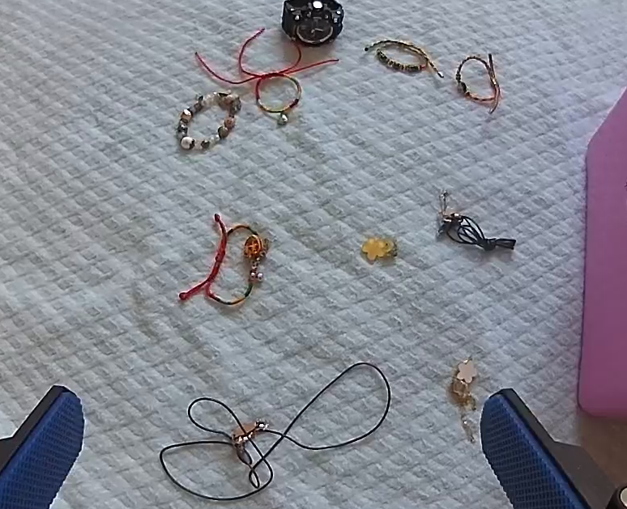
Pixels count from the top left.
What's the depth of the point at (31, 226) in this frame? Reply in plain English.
439 mm, roughly.
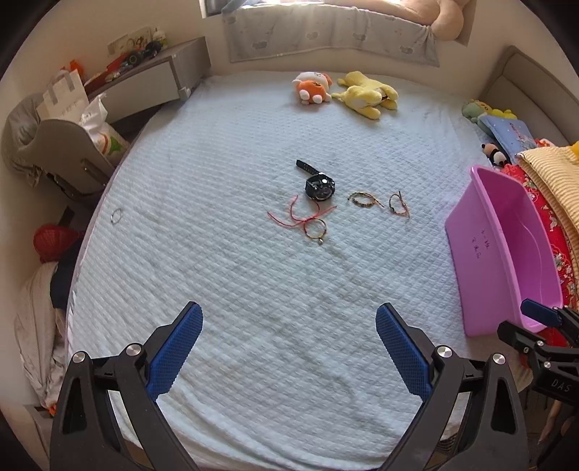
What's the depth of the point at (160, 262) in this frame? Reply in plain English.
437 mm, roughly.
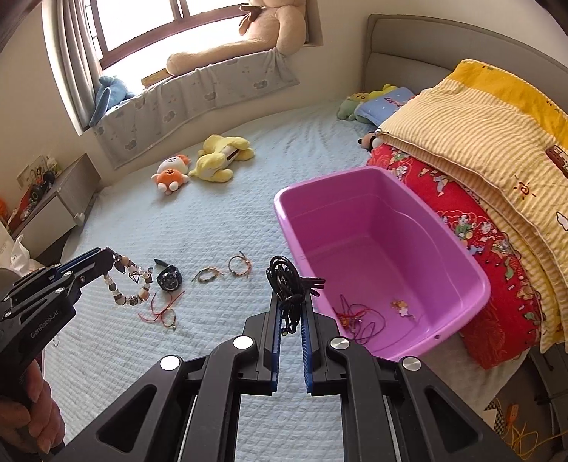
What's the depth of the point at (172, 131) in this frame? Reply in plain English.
1075 mm, roughly.
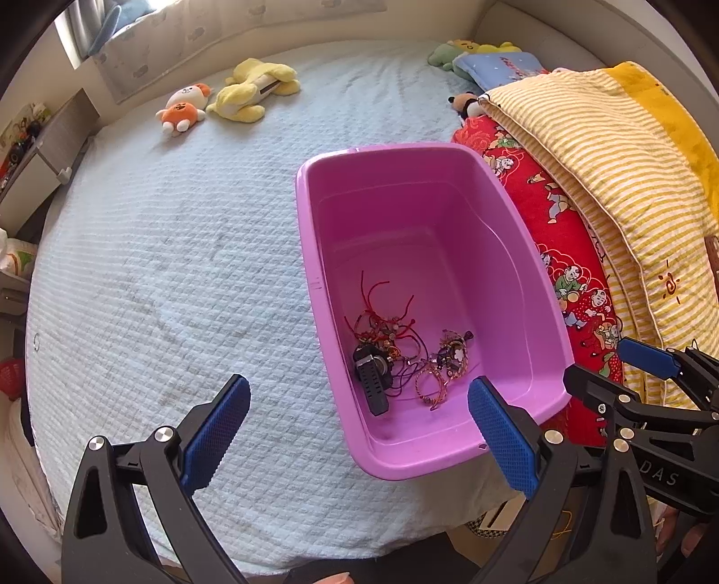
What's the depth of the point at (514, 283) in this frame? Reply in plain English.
314 mm, roughly.
